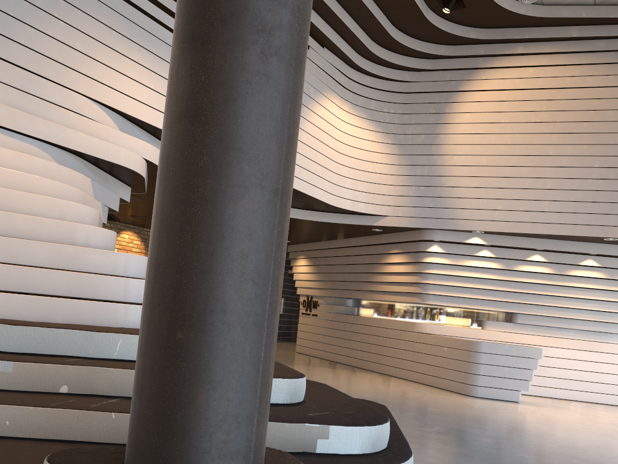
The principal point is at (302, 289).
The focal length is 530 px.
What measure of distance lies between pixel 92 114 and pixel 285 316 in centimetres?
945

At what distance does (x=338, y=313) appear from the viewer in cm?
1265

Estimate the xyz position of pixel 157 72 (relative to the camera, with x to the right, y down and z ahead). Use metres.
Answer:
(-1.51, -2.25, 5.52)

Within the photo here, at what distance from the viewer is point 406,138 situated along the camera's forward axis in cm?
921

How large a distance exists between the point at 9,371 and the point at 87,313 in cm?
70

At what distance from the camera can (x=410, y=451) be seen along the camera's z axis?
129 inches

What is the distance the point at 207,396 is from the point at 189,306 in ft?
0.74

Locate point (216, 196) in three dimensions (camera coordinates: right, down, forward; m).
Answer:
(-0.21, -0.23, 1.31)

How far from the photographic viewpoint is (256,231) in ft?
4.41

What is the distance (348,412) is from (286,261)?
35.8 ft

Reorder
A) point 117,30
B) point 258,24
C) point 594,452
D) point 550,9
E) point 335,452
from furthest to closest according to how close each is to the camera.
point 550,9, point 594,452, point 117,30, point 335,452, point 258,24

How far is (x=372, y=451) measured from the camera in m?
3.07

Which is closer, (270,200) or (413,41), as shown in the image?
(270,200)

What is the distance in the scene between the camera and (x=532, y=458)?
16.1 feet

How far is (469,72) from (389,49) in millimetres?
1384

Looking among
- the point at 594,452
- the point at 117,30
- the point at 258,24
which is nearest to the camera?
the point at 258,24

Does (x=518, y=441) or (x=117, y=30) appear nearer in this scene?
(x=117, y=30)

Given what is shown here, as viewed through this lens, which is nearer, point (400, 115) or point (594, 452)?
point (594, 452)

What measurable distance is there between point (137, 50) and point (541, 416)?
6769 mm

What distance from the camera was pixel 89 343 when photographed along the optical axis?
320 centimetres

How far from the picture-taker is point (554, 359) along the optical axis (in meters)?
9.52

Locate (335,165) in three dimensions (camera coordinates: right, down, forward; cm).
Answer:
(55, -205, 880)

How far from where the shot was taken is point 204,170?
51.7 inches
